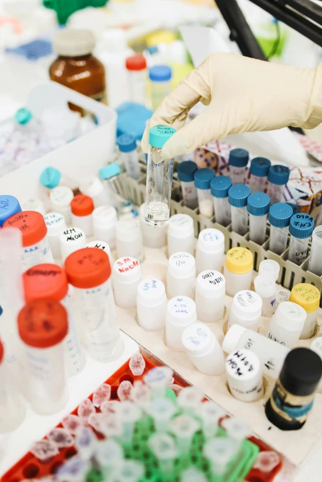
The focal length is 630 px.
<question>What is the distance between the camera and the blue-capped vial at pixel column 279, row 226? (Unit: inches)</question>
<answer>22.9 in</answer>
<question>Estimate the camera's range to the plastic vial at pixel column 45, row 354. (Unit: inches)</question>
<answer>17.6 in</answer>
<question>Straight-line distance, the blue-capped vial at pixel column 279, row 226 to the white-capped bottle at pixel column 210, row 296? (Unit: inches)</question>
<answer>3.7 in</answer>
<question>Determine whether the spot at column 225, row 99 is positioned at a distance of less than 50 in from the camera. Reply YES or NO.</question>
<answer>YES</answer>
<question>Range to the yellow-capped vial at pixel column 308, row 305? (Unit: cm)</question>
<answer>54.1 cm</answer>
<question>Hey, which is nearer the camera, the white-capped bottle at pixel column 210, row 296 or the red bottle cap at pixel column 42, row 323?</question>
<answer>the red bottle cap</answer>
